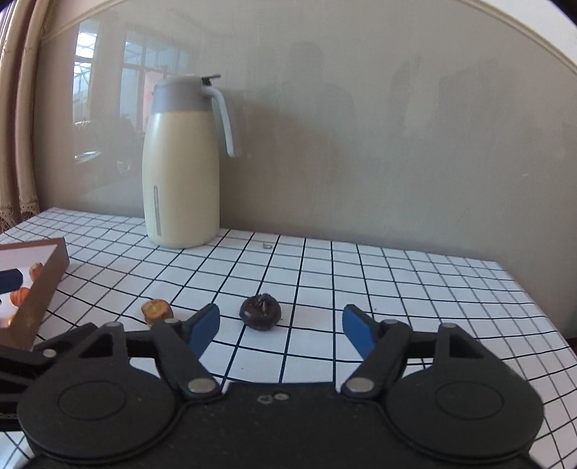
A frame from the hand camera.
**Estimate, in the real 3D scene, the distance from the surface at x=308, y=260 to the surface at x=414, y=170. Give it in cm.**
Just about 25.7 centimetres.

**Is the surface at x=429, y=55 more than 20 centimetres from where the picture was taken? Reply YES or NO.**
YES

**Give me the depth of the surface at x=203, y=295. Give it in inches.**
The surface at x=203, y=295 sits about 12.5 inches away.

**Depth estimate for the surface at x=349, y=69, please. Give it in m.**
I'd estimate 0.385 metres.

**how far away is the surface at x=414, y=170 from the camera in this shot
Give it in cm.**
Depth: 43.8 centimetres.

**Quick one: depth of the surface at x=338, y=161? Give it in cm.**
About 45.5 centimetres from the camera.

